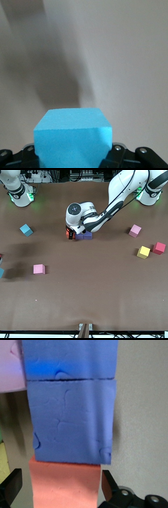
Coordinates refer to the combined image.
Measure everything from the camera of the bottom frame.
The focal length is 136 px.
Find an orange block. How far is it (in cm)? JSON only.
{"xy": [66, 487], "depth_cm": 11.5}
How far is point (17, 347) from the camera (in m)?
0.084
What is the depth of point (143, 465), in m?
0.162
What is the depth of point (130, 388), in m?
0.136
